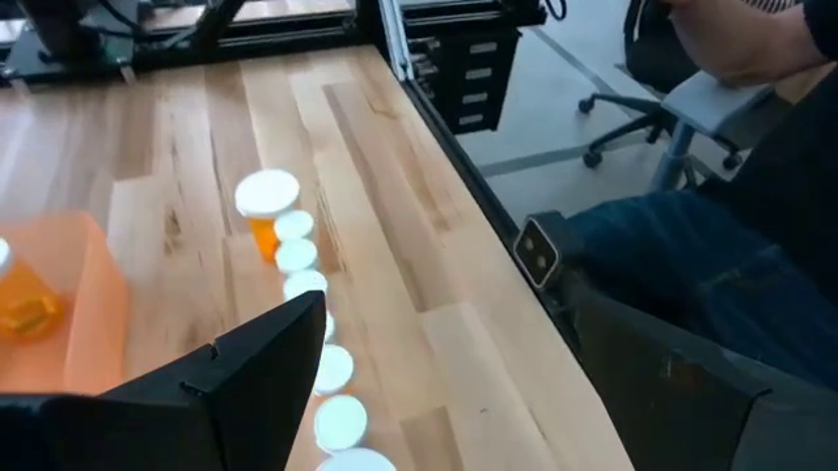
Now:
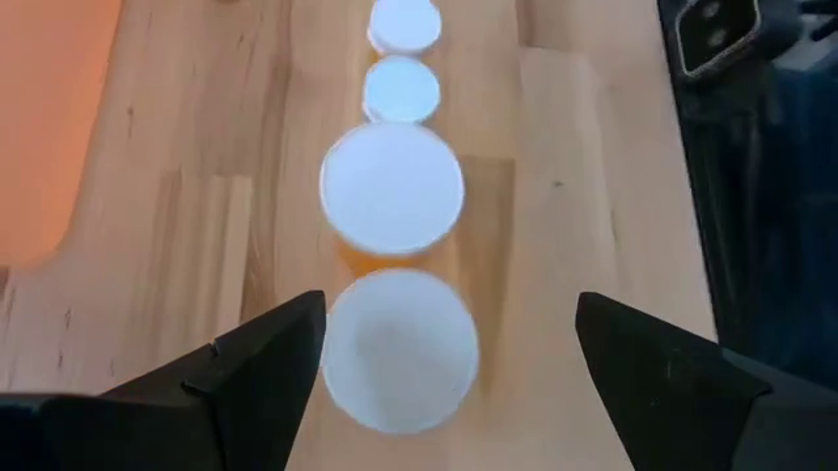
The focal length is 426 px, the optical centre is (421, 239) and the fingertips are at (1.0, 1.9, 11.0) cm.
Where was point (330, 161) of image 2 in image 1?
out of view
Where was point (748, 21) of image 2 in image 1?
[551, 252]
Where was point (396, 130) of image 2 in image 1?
[344, 456]
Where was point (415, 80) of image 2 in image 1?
[347, 408]
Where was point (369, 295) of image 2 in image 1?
out of view
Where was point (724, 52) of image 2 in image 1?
[550, 272]
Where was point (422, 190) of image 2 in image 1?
out of view
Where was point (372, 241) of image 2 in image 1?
out of view
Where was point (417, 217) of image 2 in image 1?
out of view
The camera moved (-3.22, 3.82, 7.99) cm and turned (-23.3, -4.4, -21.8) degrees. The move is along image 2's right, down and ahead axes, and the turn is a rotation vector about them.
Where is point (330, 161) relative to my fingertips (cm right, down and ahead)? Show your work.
Same point in image 1: out of view, so can't triangulate
Depth by eye ≈ 13.8 cm
Right of the camera = (x − centre x) × depth / focal length = (330 − 421) × 13.8 / 426 = -2.9 cm
Down from the camera = (y − centre y) × depth / focal length = (161 − 239) × 13.8 / 426 = -2.5 cm
From the fingertips = (right, down, depth) − fingertips = (-2.9, -2.5, 13.8) − (1.0, 1.9, 11.0) = (-3.9, -4.4, 2.8) cm
If I closed now, would that point be between the fingertips? no
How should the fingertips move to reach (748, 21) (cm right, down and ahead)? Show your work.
Same point in image 1: (551, 252)
Lens distortion: small
Without the rotation = (551, 252) rotated by (23.3, 4.4, 21.8) degrees = (614, 133)
Disparity in x = 614 − 748 = -134 px
Pixels from centre = 614 − 421 = 193 px
Depth = (focal length × move right − pixels from centre × move ahead) / disparity = (426 × (-3.22) − 193 × 7.99) / (-134) = (-1371.72 − 1542.07) / (-134) = -2913.79 / (-134) = 21.7 cm
Right of the camera ≈ 16.9 cm
Down from the camera ≈ -11.3 cm
From the fingertips = (right, down, depth) − fingertips = (16.9, -11.3, 21.7) − (1.0, 1.9, 11.0) = (15.9, -13.2, 10.7) cm
If I closed now, would that point be between the fingertips? no
